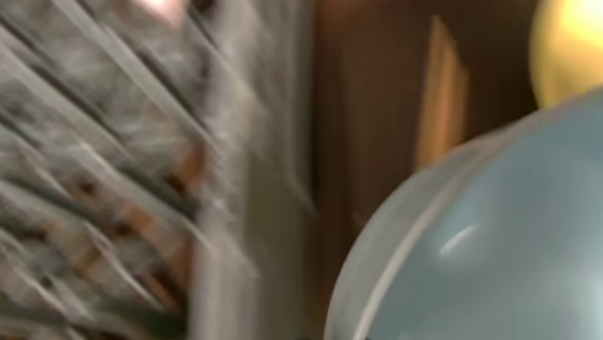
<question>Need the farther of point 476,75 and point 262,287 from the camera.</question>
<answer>point 476,75</answer>
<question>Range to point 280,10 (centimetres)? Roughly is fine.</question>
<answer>26</answer>
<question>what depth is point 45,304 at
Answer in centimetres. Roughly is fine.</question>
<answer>28</answer>
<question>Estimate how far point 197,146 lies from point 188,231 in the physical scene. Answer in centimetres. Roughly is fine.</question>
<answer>5</answer>
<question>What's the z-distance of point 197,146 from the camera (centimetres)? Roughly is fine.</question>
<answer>29</answer>
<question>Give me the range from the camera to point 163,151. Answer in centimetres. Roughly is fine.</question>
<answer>30</answer>
